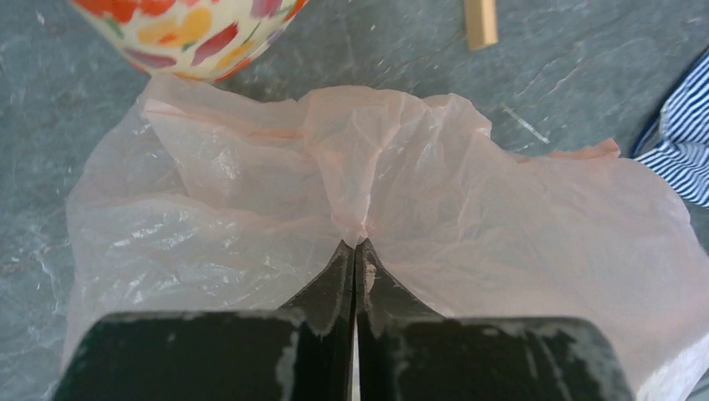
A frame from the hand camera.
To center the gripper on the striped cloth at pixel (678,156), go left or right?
Right

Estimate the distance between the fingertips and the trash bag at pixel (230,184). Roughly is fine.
About 0.09 m

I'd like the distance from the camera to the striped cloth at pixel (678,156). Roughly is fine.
About 0.40 m

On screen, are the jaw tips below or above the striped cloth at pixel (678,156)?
Below

